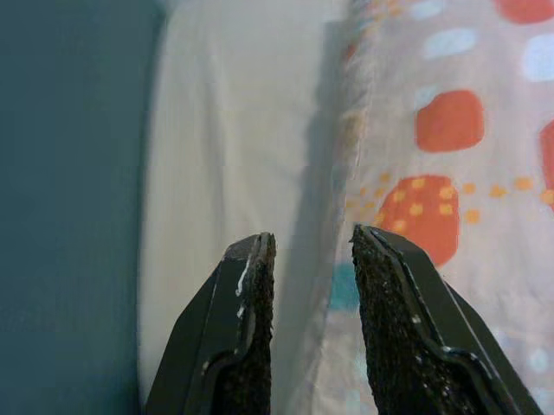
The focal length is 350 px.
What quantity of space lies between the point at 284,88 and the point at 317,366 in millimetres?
425

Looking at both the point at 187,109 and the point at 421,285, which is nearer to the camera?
the point at 421,285

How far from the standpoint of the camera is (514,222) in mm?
220

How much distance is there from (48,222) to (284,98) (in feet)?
1.168

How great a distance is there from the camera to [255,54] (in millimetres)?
618

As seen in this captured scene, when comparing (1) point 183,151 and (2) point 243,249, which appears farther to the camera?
(1) point 183,151

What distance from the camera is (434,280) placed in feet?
0.238

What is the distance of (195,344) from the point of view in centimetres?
6.5

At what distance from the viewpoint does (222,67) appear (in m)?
0.618

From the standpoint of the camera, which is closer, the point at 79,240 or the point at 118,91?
the point at 79,240

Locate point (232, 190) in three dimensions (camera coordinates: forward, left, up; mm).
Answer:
(479, 63, 22)

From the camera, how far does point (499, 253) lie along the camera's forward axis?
21.7 centimetres

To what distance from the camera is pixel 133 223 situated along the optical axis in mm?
475

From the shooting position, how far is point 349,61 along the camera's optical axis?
388 millimetres

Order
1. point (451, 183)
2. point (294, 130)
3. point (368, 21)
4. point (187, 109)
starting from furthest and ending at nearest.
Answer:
point (187, 109), point (294, 130), point (368, 21), point (451, 183)

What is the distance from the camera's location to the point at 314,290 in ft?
0.951

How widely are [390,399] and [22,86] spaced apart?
1.297ft

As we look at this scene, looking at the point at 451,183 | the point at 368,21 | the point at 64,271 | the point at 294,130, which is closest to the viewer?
the point at 451,183

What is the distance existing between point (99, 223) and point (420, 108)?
35.1 centimetres

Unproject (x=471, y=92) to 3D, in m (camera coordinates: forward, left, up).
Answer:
(0.272, -0.147, 0.088)

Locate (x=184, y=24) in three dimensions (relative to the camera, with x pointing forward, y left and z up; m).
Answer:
(0.714, 0.189, 0.366)

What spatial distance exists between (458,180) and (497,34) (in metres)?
0.146

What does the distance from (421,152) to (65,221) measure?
33.1 centimetres
